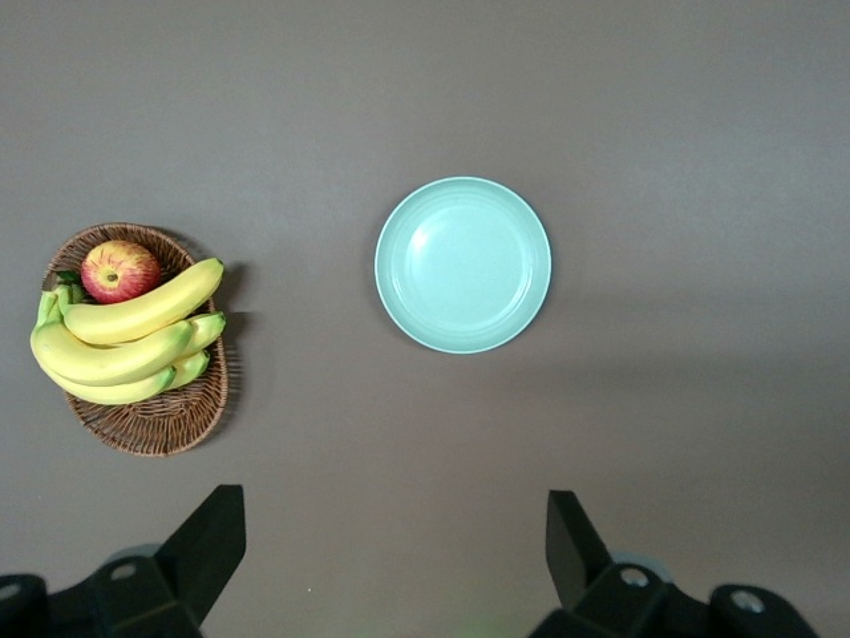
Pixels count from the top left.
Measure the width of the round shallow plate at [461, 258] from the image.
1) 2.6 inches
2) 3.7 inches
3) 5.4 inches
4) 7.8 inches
4
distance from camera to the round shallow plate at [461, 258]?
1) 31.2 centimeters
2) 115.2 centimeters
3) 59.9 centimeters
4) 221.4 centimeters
3
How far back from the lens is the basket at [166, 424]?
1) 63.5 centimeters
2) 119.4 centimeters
1
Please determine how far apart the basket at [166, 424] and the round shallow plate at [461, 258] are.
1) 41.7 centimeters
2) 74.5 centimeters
1
